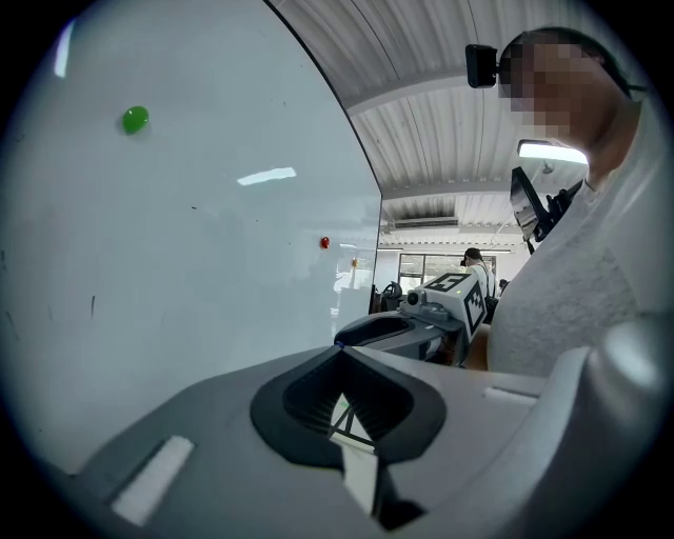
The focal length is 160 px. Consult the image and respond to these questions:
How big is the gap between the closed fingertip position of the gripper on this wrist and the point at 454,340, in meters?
0.132

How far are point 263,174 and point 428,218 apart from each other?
3.661 m

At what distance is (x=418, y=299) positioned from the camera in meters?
0.195

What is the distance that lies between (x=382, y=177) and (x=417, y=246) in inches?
110.82

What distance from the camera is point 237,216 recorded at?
0.201 m

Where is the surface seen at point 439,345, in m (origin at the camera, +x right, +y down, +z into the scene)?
(0.120, 0.093, 0.160)

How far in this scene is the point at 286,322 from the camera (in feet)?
1.028

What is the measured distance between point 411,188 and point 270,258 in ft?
9.563

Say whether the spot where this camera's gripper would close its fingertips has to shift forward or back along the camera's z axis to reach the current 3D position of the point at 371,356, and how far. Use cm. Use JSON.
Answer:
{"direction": "back", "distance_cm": 2.3}

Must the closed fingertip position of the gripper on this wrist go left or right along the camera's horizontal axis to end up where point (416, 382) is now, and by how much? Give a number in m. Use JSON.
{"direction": "right", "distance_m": 0.025}

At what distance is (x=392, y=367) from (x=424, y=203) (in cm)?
356.0

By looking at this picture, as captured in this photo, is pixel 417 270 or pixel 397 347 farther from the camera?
pixel 417 270

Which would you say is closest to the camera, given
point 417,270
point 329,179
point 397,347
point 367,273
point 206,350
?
point 397,347

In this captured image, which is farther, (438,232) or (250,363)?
(438,232)

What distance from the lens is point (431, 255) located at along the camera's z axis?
442.3cm

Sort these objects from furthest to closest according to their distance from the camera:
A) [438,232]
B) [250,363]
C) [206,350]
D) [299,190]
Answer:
[438,232]
[299,190]
[250,363]
[206,350]

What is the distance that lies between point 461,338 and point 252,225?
12.66 inches

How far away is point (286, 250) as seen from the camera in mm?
301

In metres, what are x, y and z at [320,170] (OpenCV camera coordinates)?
(-0.046, -0.254, 0.372)

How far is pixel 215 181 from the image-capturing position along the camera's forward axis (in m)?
0.162

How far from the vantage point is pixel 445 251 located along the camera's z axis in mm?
4159

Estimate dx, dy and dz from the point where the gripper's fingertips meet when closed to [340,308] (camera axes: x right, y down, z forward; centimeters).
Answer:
(-0.1, 9.0, 43.1)

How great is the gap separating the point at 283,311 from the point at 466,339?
30.1 cm

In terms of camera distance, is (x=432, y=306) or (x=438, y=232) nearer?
(x=432, y=306)

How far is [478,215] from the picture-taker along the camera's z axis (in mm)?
2712

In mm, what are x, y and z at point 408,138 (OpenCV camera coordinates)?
(864, -1614, 1560)

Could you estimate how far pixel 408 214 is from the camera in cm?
343.7
